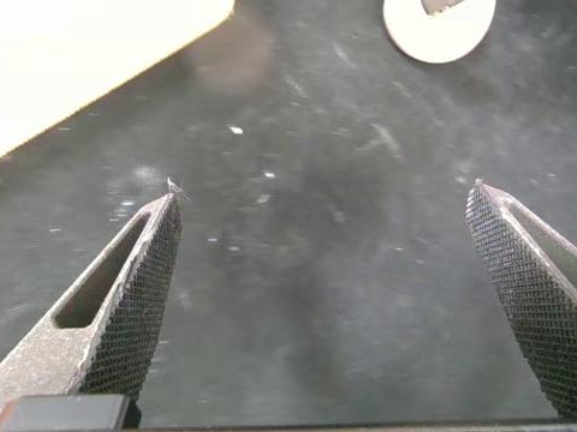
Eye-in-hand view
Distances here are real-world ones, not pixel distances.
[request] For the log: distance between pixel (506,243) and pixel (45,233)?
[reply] 233 mm
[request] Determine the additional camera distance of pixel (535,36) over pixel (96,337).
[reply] 214 mm
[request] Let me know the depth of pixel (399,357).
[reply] 225 mm
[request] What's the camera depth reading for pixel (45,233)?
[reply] 224 mm
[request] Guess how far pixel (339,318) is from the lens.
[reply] 227 mm
